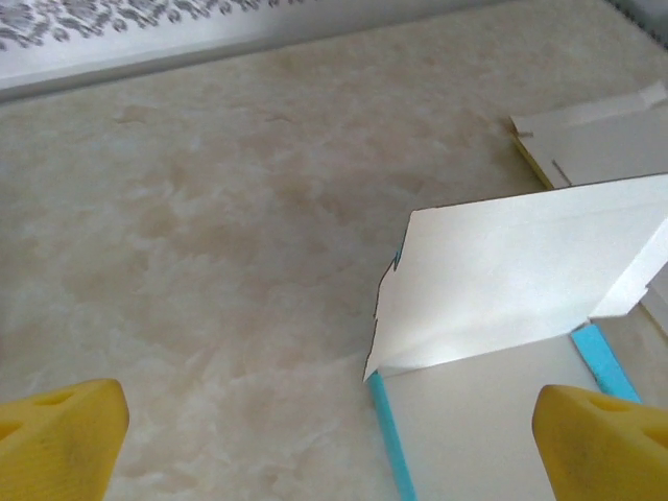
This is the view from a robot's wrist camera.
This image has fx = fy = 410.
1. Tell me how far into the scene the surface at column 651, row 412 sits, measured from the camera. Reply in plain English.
Roughly 7.6 centimetres from the viewpoint.
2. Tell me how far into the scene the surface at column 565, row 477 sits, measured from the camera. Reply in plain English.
Roughly 8.3 centimetres from the viewpoint.
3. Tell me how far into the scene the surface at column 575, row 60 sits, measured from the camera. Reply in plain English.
Roughly 57.2 centimetres from the viewpoint.
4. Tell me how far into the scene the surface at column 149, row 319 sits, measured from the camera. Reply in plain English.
Roughly 33.9 centimetres from the viewpoint.
